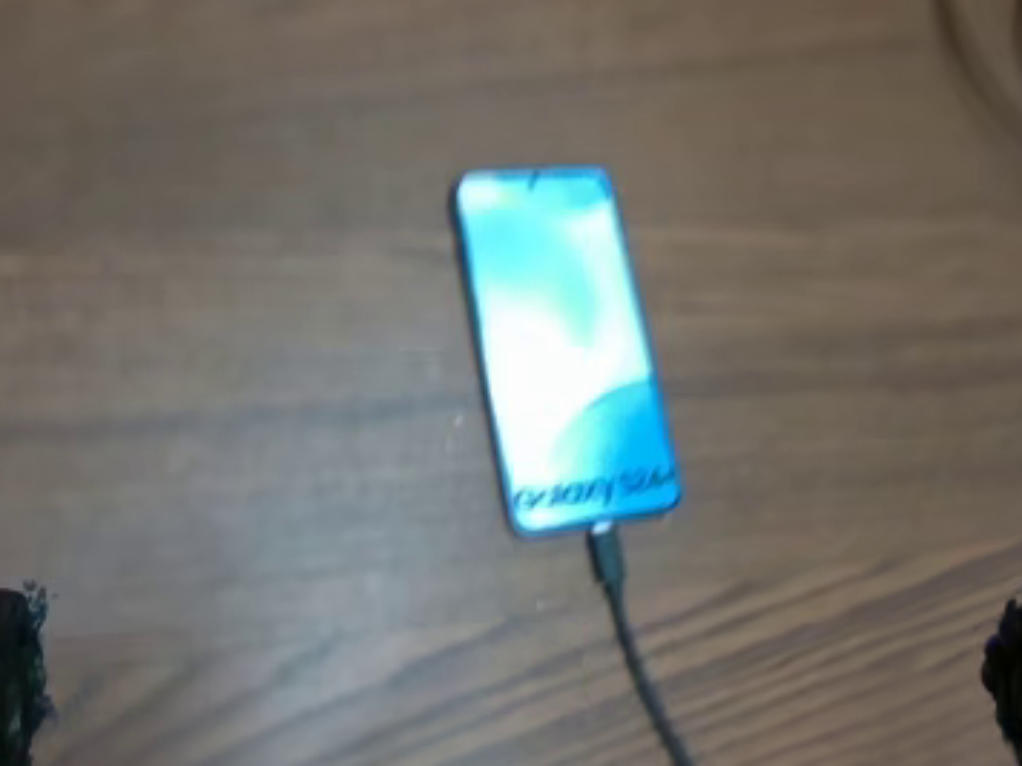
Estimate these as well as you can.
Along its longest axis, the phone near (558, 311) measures 160 mm.
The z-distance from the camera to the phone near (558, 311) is 405 mm.
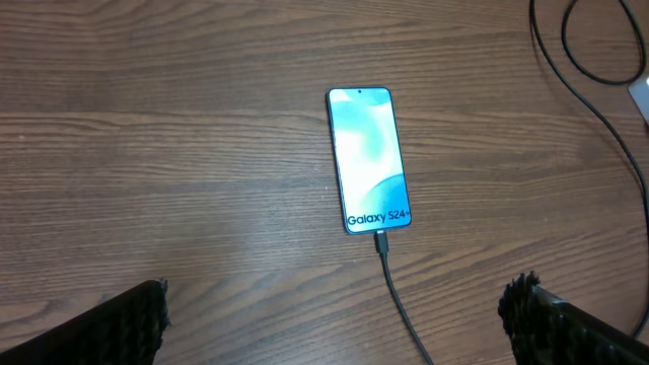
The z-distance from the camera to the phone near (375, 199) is 350 mm.
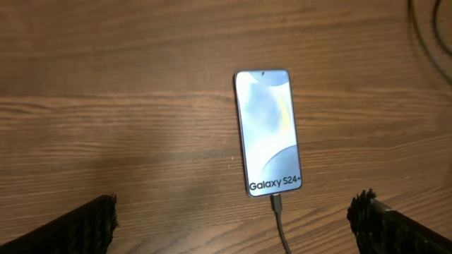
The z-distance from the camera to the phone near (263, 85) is 294 mm.
